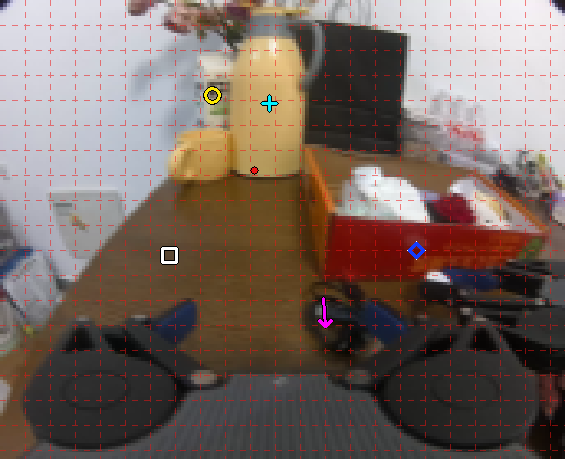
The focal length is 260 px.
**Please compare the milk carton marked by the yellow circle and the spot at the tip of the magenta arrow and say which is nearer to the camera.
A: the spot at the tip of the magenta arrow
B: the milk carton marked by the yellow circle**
A

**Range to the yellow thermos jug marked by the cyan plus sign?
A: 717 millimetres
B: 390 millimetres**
B

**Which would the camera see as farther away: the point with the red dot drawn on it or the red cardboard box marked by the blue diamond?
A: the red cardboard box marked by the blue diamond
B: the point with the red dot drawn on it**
B

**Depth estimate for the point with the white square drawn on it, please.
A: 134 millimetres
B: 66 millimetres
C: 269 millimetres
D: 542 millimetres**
C

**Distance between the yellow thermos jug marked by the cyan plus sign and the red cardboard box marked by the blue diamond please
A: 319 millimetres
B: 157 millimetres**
A

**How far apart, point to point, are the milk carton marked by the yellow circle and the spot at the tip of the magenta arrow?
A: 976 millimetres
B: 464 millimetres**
B

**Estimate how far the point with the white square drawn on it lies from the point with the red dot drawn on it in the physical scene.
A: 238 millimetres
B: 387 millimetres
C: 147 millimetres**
A

